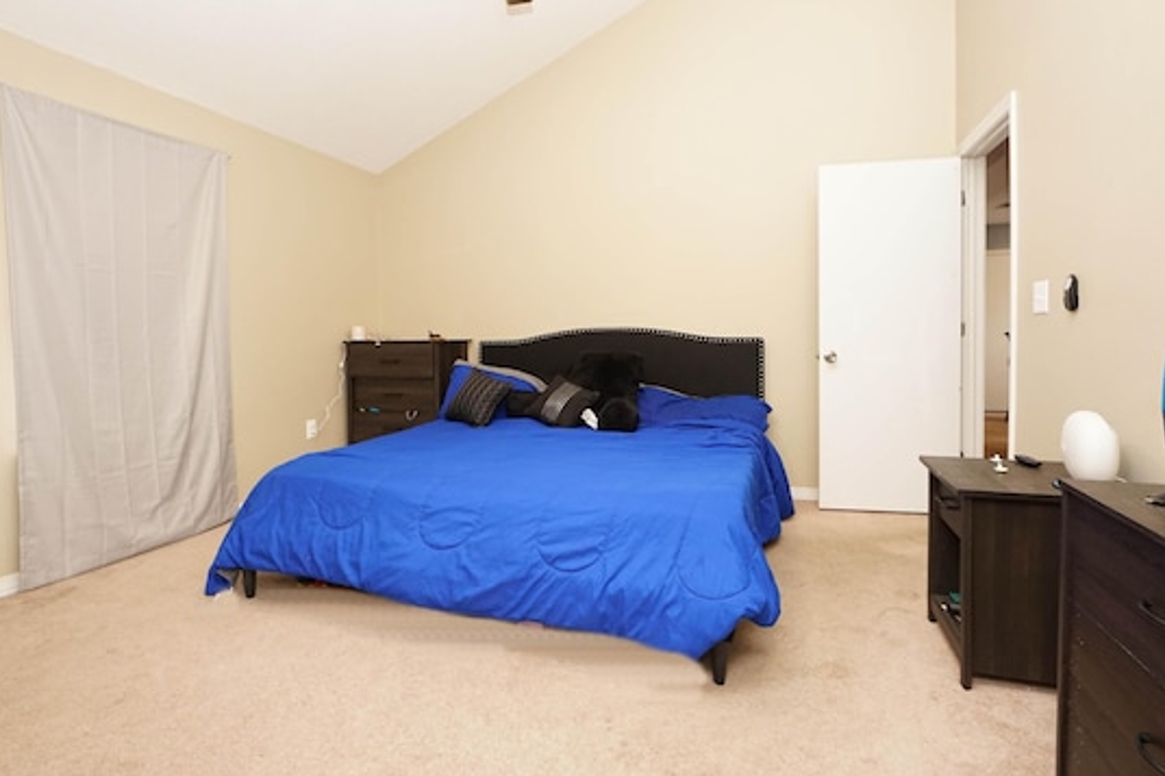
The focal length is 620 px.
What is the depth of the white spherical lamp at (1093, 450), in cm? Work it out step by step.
Opposite edges: (1090, 410), (1090, 480)
Physical size ≈ 19.2 cm
Size in the image = 480 - 410 = 70 px
Distance = focal length * physical size / size in the image = 620 * 19.2 / 70 = 170.1 cm
